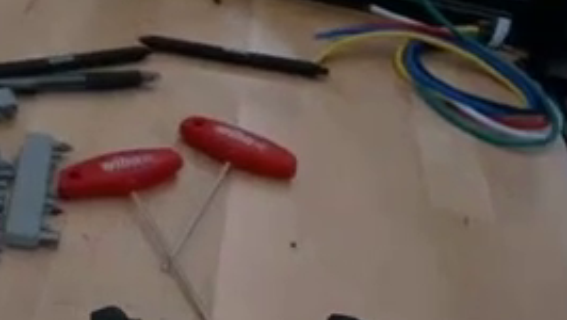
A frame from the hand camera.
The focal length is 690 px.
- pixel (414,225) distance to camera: 44.2 cm
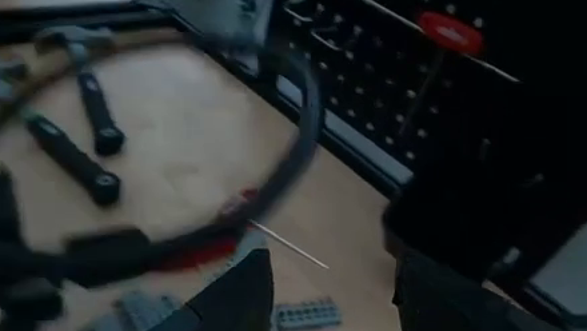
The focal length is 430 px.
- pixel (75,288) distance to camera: 34.8 cm
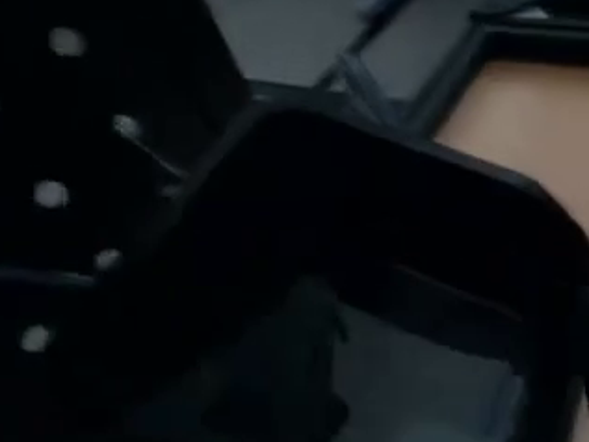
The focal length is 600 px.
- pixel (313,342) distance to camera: 8.9 cm
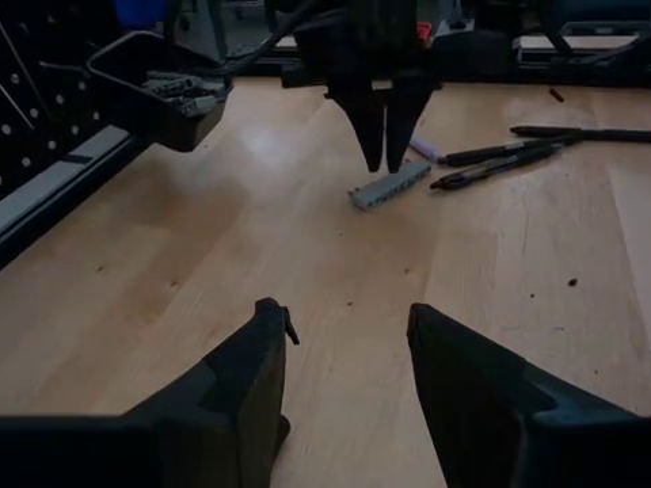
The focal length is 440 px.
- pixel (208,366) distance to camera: 7.0 cm
